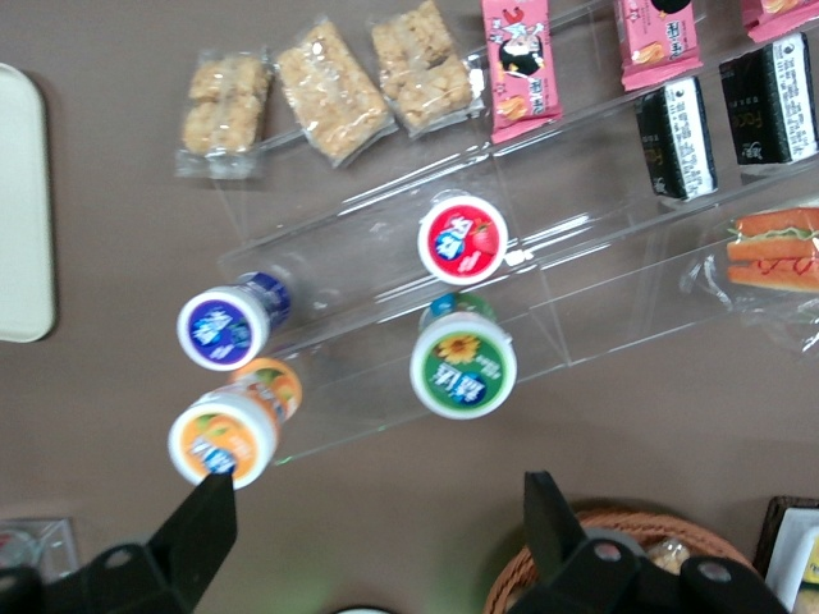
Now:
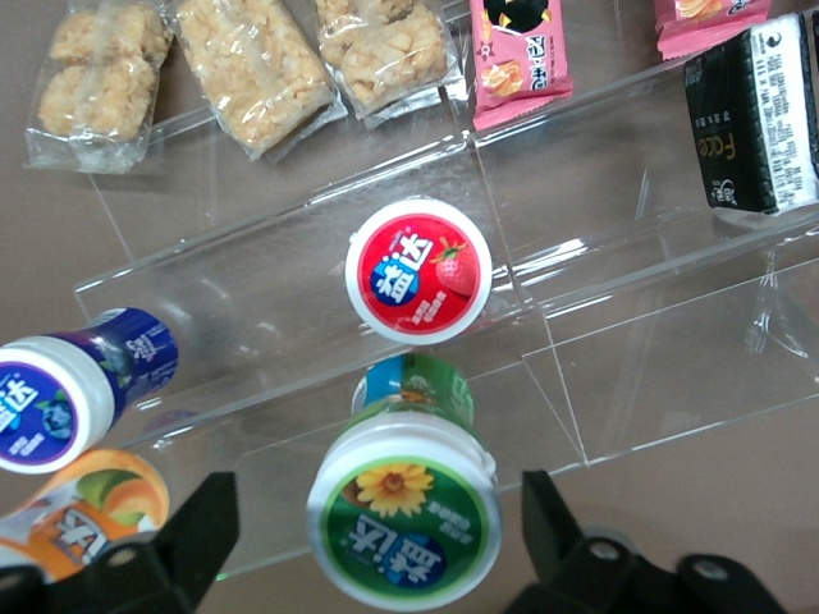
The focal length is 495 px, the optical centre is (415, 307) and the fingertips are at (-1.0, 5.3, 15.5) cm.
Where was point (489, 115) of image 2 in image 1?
[503, 132]
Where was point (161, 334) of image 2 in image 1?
[281, 289]
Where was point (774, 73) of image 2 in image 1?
[681, 113]
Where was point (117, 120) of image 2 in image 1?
[239, 141]
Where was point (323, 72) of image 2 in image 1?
[384, 104]
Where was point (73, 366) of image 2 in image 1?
[249, 301]
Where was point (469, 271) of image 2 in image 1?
[493, 239]
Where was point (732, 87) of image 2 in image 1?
[657, 120]
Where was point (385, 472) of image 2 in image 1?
[454, 340]
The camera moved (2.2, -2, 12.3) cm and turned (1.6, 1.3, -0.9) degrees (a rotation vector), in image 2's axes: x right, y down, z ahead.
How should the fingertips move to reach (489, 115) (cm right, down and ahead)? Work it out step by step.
Match in image 1: (503, 132)
Lens distortion: small
Without the rotation = (503, 132) rotated by (-1.6, -1.3, 0.9) degrees = (493, 149)
Disparity in y = 149 - 115 = 34 px
Pixels from centre = 149 - 307 = -158 px
Depth = (focal length · move down - pixels from centre · move ahead) / disparity = (495 · (-2) - (-158) · 12.3) / 34 = (-990 - (-1943.4)) / 34 = 953.4 / 34 = 28.0 cm
Right of the camera = (x - centre x) · depth / focal length = (489 - 415) · 28.0 / 495 = 4.2 cm
Down from the camera = (y - centre y) · depth / focal length = (115 - 307) · 28.0 / 495 = -10.9 cm
From the fingertips = (right, down, depth) - fingertips = (4.2, -10.9, 28.0) - (-1.0, 5.3, 15.5) = (5.2, -16.2, 12.5) cm
Between the fingers? no
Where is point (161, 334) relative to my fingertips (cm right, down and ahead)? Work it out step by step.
Match in image 1: (281, 289)
Lens distortion: small
Without the rotation = (281, 289) rotated by (-1.6, -1.3, 0.9) degrees = (269, 301)
Disparity in x = 269 - 161 = 108 px
Pixels from centre = 269 - 415 = -146 px
Depth = (focal length · move right - pixels from centre · move ahead) / disparity = (495 · 2.2 - (-146) · 12.3) / 108 = (1089 - (-1795.8)) / 108 = 2884.8 / 108 = 26.7 cm
Right of the camera = (x - centre x) · depth / focal length = (161 - 415) · 26.7 / 495 = -13.7 cm
Down from the camera = (y - centre y) · depth / focal length = (334 - 307) · 26.7 / 495 = 1.5 cm
From the fingertips = (right, down, depth) - fingertips = (-13.7, 1.5, 26.7) - (-1.0, 5.3, 15.5) = (-12.7, -3.8, 11.2) cm
Between the fingers? no
